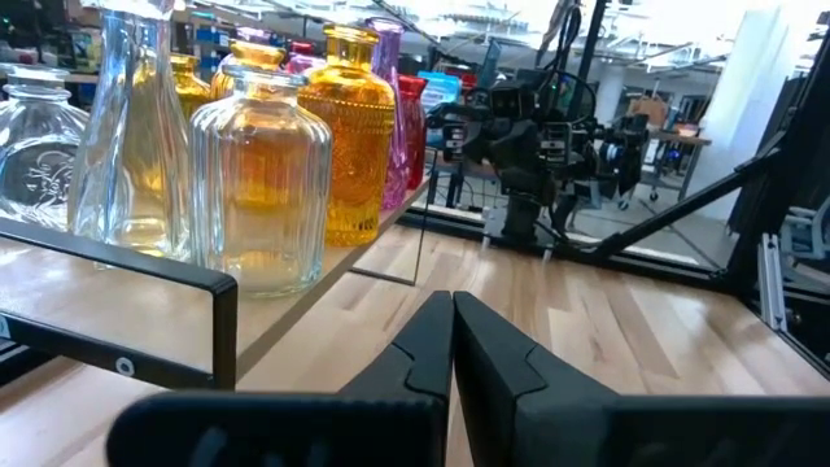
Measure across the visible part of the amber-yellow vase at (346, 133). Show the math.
Actual span: about 12.9 cm
Opposite edges: (346, 26), (346, 245)
Apparent span = 245 - 26 = 219 px
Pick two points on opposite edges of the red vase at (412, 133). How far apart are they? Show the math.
Actual span: about 10.8 cm
Opposite edges: (412, 77), (412, 188)
Apparent span = 188 - 77 = 111 px
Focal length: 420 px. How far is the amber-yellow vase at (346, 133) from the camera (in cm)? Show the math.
Depth = focal length * actual span / apparent span = 420 * 12.9 / 219 = 24.7 cm
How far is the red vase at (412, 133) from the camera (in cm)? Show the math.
Depth = focal length * actual span / apparent span = 420 * 10.8 / 111 = 40.9 cm
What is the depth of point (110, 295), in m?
0.173
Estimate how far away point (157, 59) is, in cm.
19.1
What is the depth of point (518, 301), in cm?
55.6
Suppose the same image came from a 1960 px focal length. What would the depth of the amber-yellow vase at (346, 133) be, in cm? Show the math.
Depth = focal length * actual span / apparent span = 1960 * 12.9 / 219 = 115.5 cm
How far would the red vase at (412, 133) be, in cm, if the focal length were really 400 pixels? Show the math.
Depth = focal length * actual span / apparent span = 400 * 10.8 / 111 = 38.9 cm
